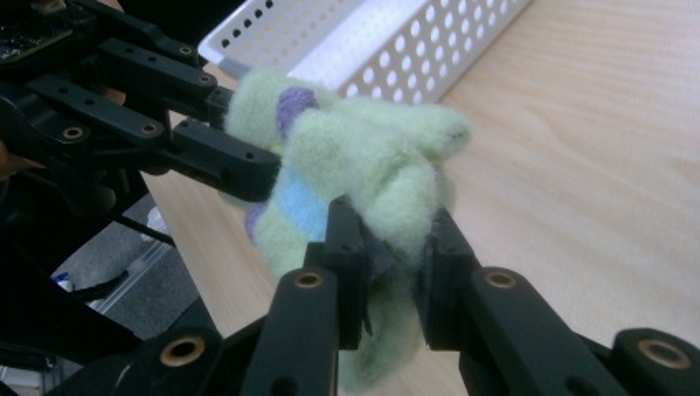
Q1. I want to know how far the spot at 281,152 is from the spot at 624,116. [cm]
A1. 20.7 cm

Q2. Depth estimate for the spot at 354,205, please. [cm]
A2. 9.3 cm

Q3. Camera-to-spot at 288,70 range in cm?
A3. 39.9 cm

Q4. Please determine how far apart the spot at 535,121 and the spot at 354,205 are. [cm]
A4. 19.3 cm

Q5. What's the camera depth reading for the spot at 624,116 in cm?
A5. 21.0 cm

